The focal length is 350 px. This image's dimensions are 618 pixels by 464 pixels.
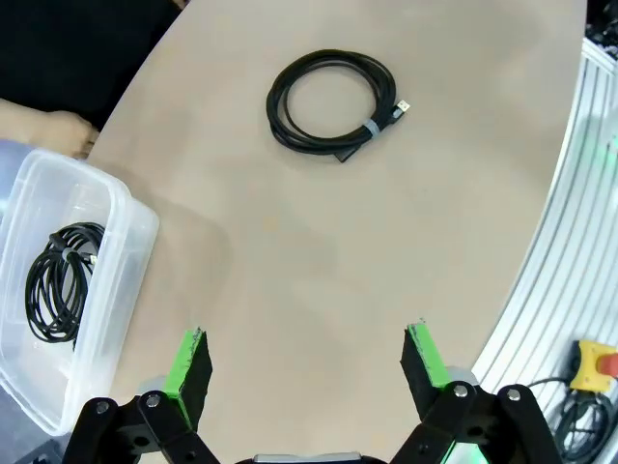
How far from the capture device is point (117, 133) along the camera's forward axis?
0.450 m

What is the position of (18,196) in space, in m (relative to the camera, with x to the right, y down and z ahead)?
(-0.384, -0.054, 0.348)

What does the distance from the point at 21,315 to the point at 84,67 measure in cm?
43.6

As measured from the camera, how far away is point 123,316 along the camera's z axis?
382 mm

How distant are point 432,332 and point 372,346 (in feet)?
0.226

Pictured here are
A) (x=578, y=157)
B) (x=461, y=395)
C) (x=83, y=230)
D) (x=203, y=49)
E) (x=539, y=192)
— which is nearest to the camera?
(x=461, y=395)

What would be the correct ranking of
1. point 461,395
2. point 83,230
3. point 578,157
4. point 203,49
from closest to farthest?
point 461,395, point 83,230, point 203,49, point 578,157

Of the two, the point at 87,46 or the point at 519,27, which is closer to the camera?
the point at 519,27

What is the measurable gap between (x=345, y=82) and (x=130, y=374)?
1.559 feet

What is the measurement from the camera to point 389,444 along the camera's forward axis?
13.94 inches

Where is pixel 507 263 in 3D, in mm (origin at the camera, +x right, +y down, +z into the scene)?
(229, 29, 356)

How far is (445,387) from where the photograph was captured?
9.5cm

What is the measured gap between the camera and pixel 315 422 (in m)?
0.369

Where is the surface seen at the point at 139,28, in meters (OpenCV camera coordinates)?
(-0.311, -0.385, 0.510)

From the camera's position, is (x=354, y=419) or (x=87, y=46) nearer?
(x=354, y=419)

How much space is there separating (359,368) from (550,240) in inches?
15.34

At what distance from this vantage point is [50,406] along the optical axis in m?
0.348

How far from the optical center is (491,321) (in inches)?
13.89

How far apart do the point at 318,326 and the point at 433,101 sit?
300 millimetres

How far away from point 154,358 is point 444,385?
0.407 metres

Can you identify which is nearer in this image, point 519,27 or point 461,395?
point 461,395

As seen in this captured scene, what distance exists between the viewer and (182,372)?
10.6 cm

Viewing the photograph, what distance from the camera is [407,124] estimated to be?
389mm
